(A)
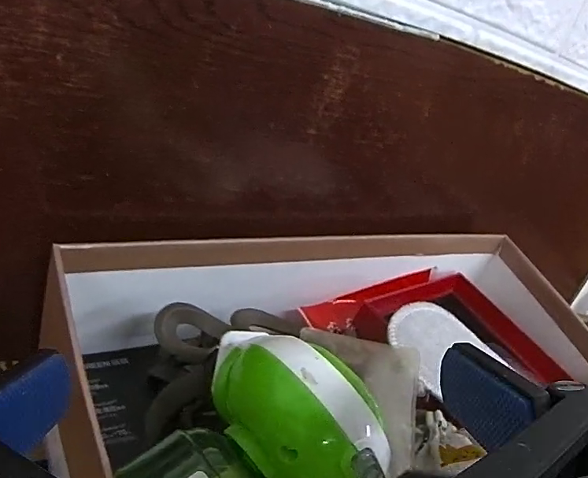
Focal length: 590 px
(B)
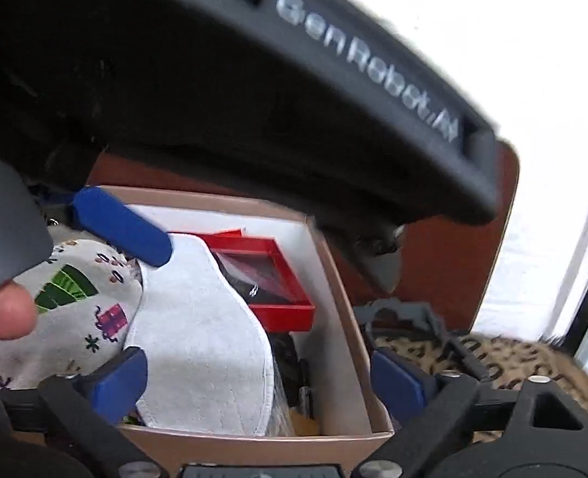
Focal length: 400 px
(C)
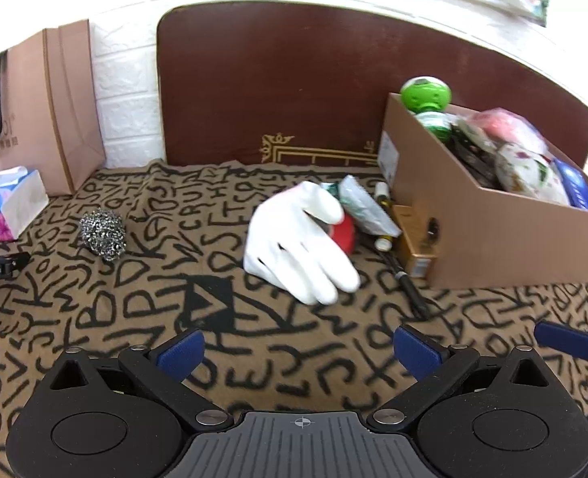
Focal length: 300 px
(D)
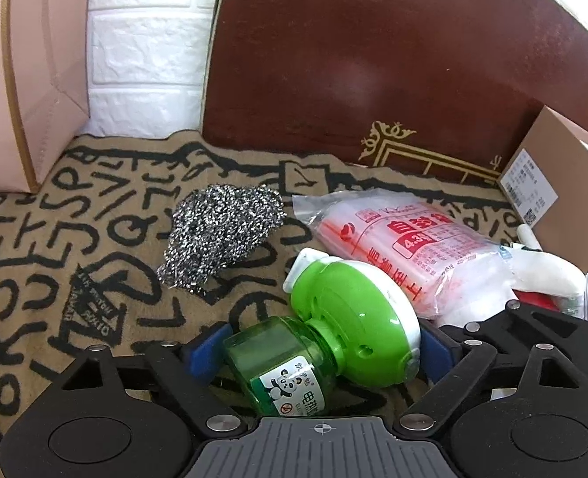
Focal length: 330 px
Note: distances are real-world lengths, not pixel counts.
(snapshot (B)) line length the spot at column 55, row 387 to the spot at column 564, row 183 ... 628mm.
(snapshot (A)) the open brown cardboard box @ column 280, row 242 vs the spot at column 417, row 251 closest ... The open brown cardboard box @ column 280, row 242.
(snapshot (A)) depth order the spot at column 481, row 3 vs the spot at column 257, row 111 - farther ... The spot at column 481, row 3.
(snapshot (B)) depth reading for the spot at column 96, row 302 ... 186mm.
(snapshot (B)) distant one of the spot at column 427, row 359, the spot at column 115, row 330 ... The spot at column 427, row 359.
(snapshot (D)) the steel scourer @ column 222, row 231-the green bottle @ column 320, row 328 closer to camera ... The green bottle.
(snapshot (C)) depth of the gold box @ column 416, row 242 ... 277mm.
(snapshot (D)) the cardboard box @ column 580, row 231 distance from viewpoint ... 219mm.
